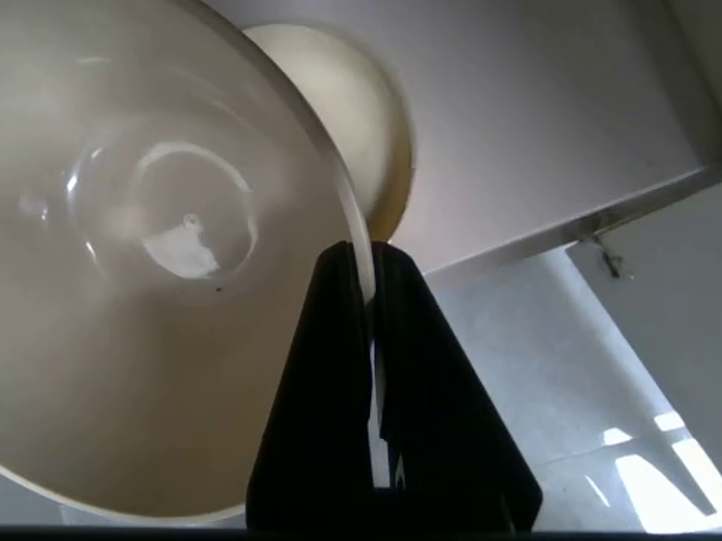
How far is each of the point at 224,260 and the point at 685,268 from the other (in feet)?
0.88

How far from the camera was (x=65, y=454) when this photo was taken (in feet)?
0.51

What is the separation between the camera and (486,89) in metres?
0.23

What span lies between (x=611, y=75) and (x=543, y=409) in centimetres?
48.2

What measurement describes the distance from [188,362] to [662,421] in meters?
0.60

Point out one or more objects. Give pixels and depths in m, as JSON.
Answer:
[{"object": "beige bowl", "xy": [119, 226], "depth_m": 0.184}]

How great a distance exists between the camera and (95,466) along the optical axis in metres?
0.15

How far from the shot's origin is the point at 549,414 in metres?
0.61

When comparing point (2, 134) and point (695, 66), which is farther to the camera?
point (695, 66)

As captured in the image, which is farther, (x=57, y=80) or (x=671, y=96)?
(x=671, y=96)

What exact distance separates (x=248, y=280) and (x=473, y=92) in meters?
0.14

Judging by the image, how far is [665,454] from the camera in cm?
59.5

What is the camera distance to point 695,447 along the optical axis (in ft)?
1.95

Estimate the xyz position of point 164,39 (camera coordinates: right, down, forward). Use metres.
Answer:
(-0.054, -0.064, 0.132)

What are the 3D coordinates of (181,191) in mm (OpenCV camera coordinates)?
(-67, -29, 179)

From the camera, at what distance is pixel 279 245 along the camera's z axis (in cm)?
17.1

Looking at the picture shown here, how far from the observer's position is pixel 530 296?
0.62 m
